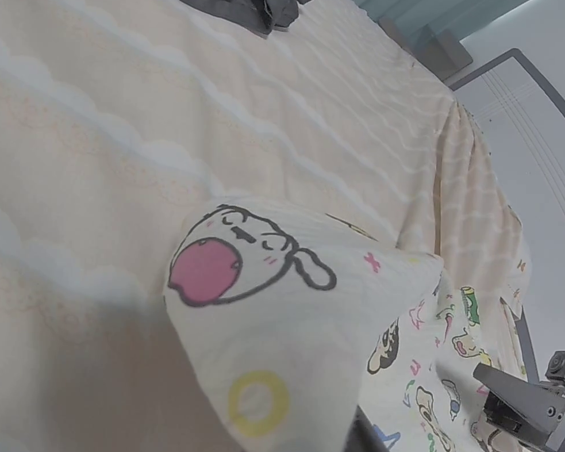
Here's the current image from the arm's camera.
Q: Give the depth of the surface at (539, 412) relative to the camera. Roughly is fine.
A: 14cm
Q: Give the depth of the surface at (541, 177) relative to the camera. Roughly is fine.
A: 74cm
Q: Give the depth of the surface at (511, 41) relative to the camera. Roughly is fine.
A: 101cm
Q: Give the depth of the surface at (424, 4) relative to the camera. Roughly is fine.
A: 118cm
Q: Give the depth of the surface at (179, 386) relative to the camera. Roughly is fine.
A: 12cm
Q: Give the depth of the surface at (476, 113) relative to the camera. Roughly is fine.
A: 102cm
